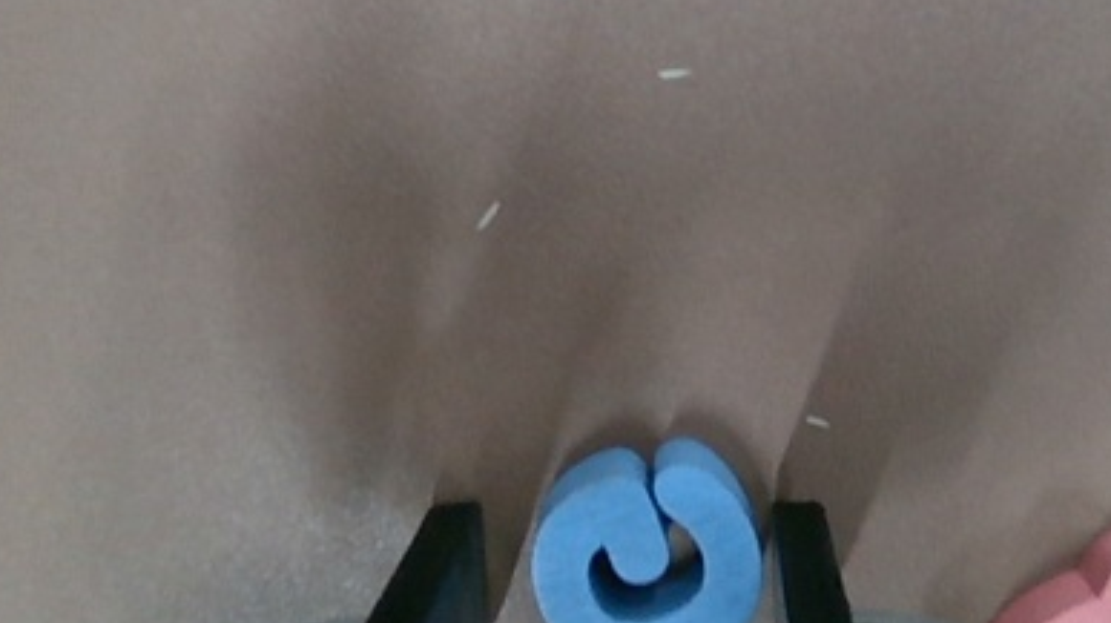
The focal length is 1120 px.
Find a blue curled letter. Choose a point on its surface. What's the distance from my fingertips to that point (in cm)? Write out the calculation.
Where the fingertips would meet: pixel (625, 558), depth ~ 16.4 cm
Blue curled letter: pixel (638, 615), depth ~ 15.0 cm
Forward = object depth - fingertip depth = 15.0 - 16.4 = -1.4 cm
Right of the fingertips ~ 0.3 cm
Down from the fingertips ~ 0.3 cm
Distance = sqrt(forward**2 + right**2 + down**2) = sqrt((-1.4)**2 + 0.3**2 + 0.3**2) = 1.5 cm
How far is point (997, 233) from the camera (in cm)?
15.4
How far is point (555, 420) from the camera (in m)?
0.155
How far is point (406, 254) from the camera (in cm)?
15.0
